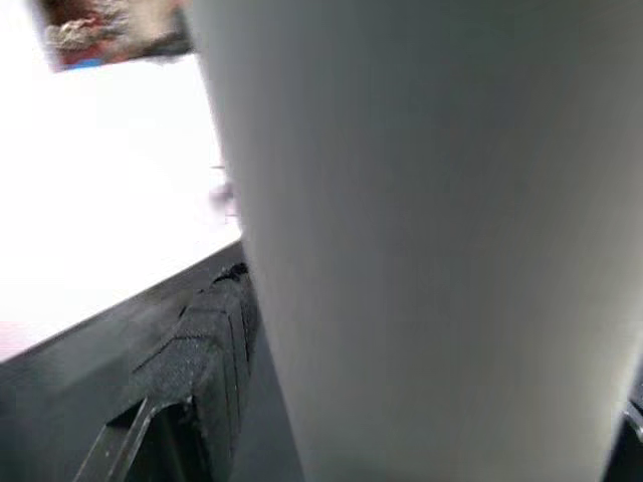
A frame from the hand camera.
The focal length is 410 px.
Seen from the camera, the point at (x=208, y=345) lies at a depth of 0.066 m.
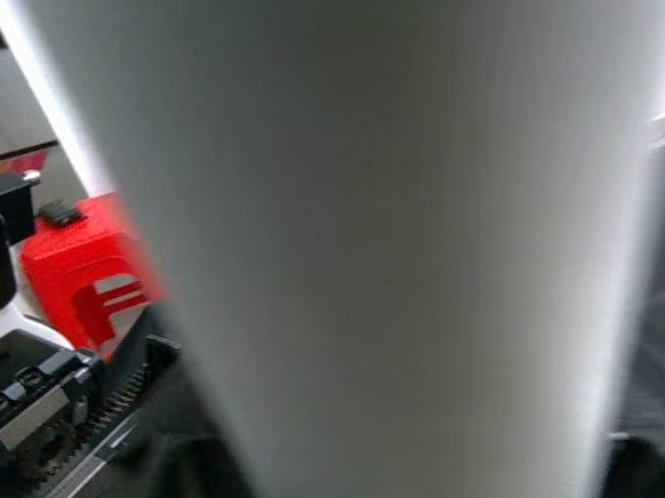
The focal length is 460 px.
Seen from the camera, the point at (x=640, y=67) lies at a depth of 0.043 m.
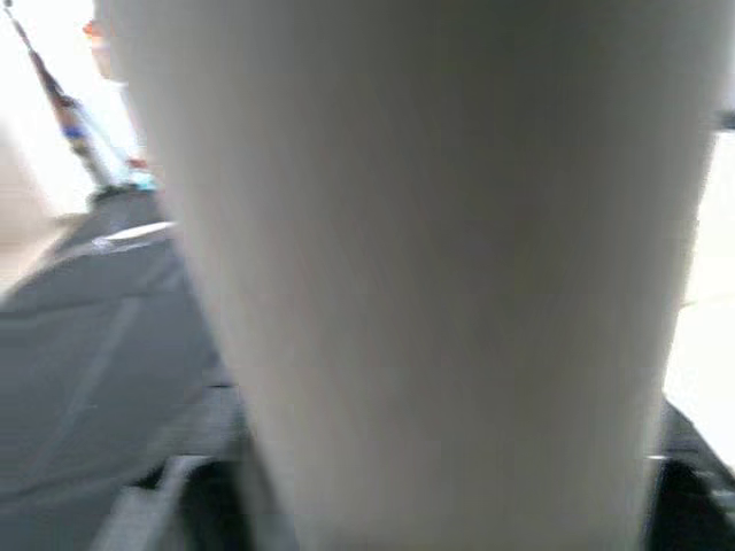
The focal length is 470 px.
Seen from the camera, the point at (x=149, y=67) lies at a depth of 0.042 m.
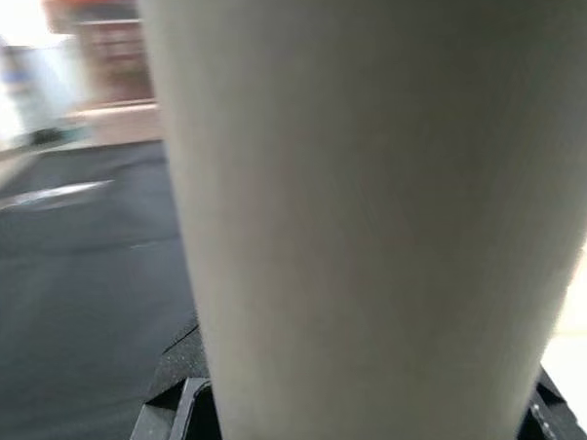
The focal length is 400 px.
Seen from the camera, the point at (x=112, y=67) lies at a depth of 0.935 m.
